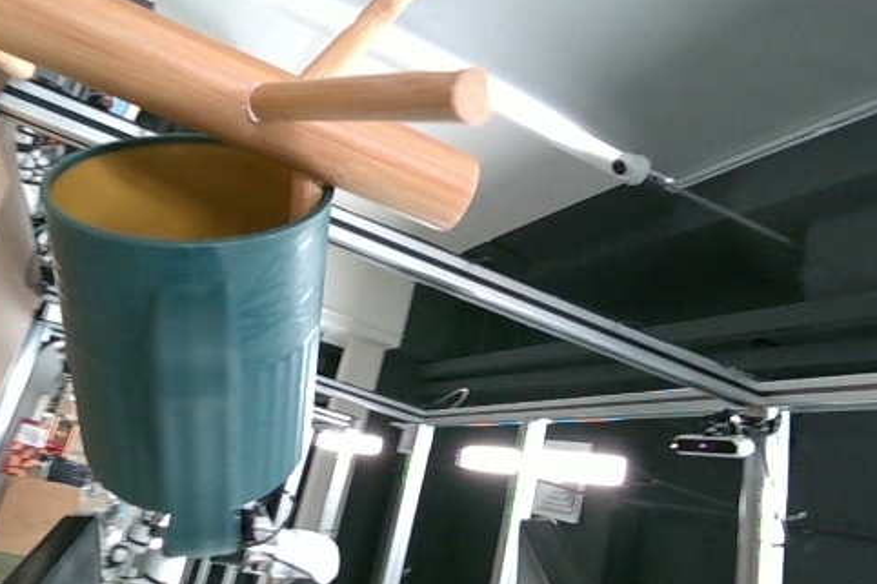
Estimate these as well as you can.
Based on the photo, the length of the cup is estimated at 0.12 m.
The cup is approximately 0.07 m in width.
